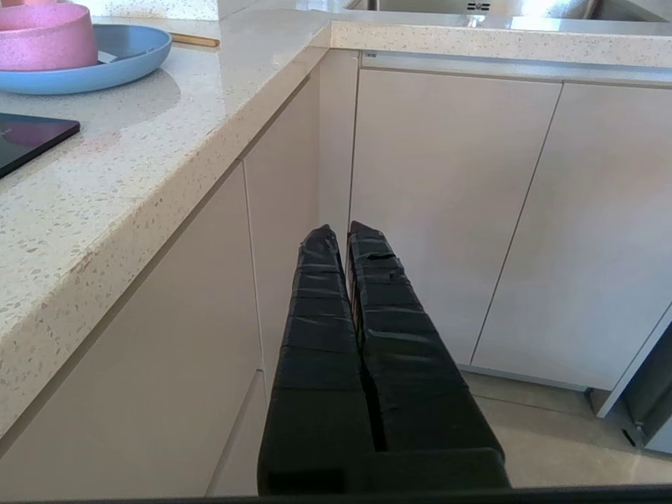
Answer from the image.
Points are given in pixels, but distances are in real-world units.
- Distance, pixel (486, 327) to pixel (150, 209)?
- roughly 90.5 cm
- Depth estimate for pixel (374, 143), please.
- roughly 82.3 cm
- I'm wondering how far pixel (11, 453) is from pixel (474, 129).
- roughly 75.1 cm
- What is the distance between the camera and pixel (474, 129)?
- roughly 77.4 cm
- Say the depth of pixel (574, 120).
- roughly 73.2 cm
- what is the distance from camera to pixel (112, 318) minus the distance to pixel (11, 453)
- roughly 6.7 cm
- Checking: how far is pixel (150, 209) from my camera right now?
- roughly 26.5 cm
